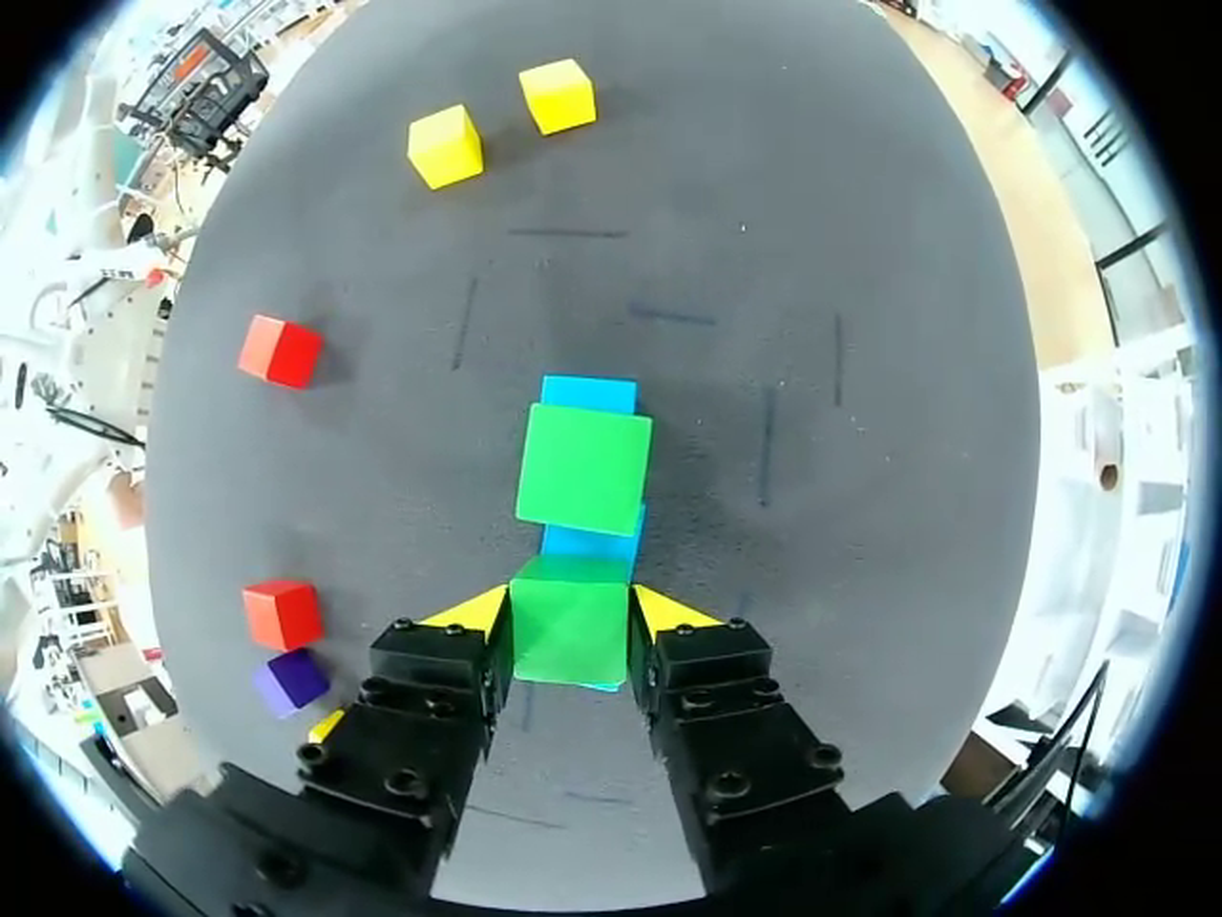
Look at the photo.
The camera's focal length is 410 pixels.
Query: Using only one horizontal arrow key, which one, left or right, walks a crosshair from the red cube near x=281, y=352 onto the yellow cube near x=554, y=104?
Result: right
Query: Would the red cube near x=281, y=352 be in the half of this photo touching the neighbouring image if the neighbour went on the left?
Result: yes
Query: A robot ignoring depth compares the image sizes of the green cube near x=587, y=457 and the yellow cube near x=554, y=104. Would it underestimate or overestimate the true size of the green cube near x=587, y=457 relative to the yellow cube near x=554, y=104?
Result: overestimate
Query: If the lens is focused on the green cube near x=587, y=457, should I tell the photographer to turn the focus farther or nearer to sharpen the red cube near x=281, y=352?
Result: farther
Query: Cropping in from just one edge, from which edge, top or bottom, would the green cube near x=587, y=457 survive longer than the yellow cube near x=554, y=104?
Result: top
